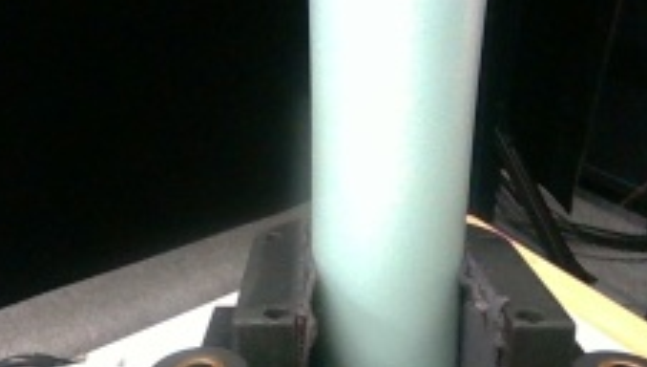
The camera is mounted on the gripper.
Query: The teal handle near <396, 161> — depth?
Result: 0.3 ft
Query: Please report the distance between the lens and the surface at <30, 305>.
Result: 4.8 ft
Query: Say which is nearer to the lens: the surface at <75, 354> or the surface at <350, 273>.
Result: the surface at <350, 273>
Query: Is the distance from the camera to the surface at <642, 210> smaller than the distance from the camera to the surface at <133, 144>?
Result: no
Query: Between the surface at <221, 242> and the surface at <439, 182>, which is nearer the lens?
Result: the surface at <439, 182>
